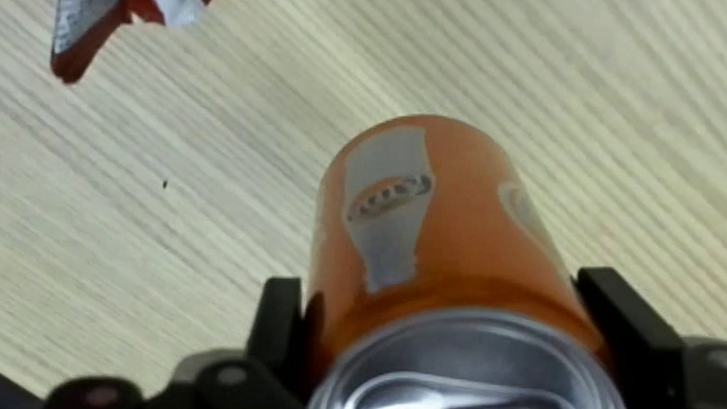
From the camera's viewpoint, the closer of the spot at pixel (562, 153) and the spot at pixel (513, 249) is the spot at pixel (513, 249).
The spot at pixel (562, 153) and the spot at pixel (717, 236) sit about 79 mm from each other.
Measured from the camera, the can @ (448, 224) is 150 mm away.
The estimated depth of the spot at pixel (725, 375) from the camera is 121 mm.
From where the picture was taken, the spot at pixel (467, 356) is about 130 mm away.
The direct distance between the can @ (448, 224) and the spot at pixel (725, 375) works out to 51 mm.
